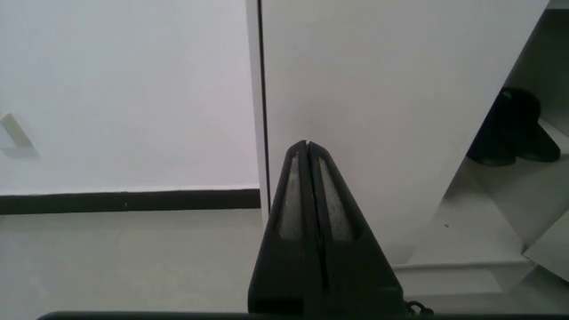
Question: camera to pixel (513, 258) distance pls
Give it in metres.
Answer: 0.528 m

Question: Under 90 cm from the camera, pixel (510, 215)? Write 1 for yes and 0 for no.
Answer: 1

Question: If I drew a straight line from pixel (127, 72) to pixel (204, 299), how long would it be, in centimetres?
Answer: 47.7 cm

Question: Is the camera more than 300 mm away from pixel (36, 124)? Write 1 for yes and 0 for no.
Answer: 1

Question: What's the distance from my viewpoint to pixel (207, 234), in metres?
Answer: 0.720 m

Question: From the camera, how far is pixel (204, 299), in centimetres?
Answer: 61.1 cm

